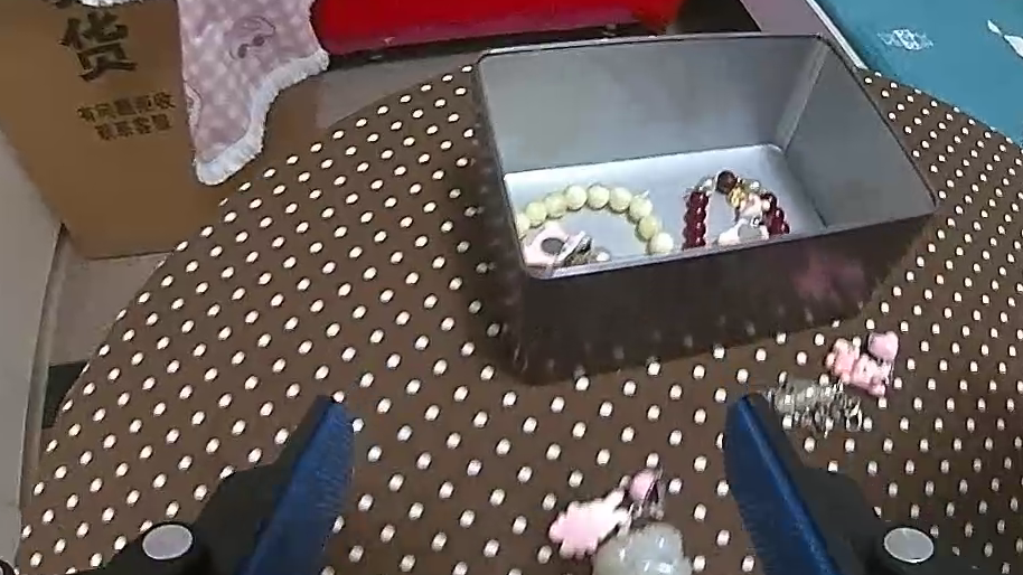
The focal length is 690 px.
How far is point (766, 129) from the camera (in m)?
0.30
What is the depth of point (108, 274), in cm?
104.8
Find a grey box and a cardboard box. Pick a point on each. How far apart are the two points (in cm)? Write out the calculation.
Grey box: pixel (649, 115), depth ≈ 27.8 cm
Cardboard box: pixel (83, 90), depth ≈ 80.0 cm
Gap across the image ≈ 70.4 cm
Depth gap = 80.0 − 27.8 = 52.2 cm
Distance = √(gap across the image² + depth gap²) = √(70.4² + 52.2²) = 87.6 cm
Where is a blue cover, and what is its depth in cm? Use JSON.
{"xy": [954, 25], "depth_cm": 94.1}
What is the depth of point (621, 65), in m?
0.25
